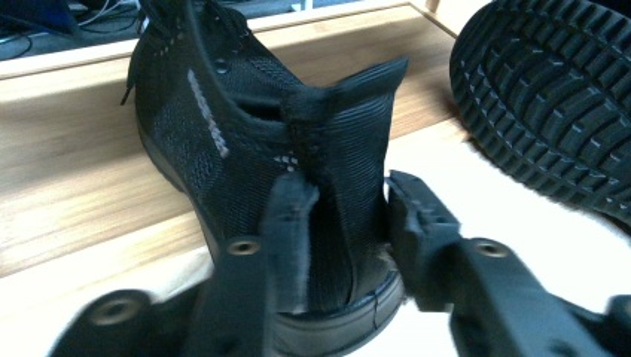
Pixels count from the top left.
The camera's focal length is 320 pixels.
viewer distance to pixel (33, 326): 16.1 cm
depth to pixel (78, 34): 123.9 cm
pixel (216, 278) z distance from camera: 6.2 cm
